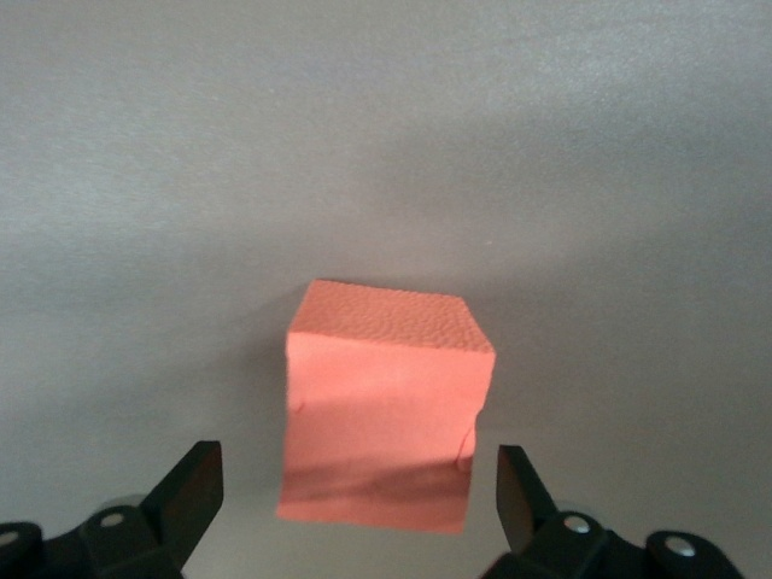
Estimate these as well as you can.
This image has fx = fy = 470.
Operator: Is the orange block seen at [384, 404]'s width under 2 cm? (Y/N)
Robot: N
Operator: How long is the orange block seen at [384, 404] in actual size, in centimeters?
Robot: I'd say 7.8 cm.
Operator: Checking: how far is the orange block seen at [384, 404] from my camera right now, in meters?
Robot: 0.129 m from the camera.
